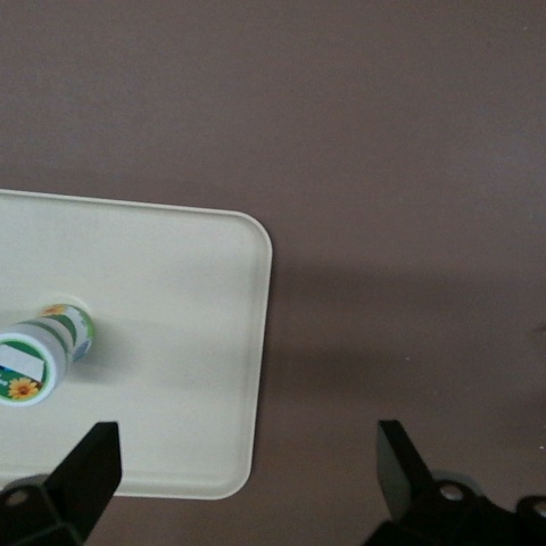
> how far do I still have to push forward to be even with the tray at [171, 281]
roughly 227 mm
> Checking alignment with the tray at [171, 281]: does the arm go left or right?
left
